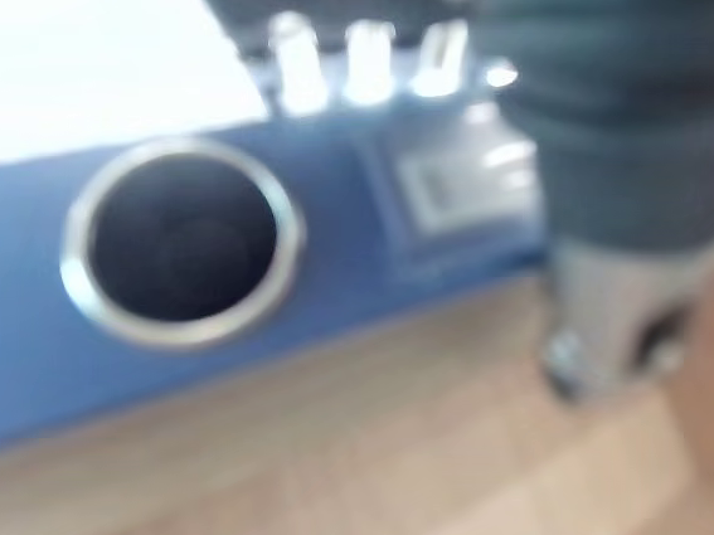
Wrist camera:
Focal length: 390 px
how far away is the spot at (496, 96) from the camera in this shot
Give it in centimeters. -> 8.7 cm
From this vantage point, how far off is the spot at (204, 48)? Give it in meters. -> 0.159 m
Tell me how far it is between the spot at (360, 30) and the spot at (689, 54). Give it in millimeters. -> 66 mm
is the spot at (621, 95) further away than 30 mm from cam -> Yes
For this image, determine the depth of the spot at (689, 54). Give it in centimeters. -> 6.0 cm
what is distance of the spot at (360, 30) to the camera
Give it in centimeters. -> 9.5 cm
